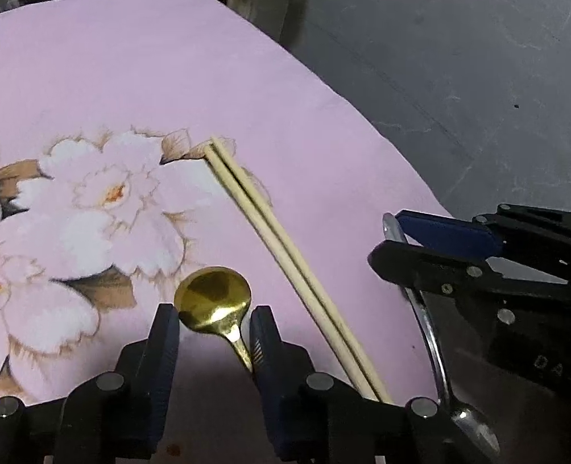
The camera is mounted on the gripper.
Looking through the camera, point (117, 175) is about 0.153m away.
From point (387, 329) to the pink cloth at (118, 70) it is 0.226m.
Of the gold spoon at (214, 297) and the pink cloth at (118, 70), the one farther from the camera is the pink cloth.
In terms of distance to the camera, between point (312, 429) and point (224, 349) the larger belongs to point (224, 349).
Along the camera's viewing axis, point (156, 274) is 0.130m out.
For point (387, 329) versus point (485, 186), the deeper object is point (485, 186).
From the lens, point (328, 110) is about 0.241m away.
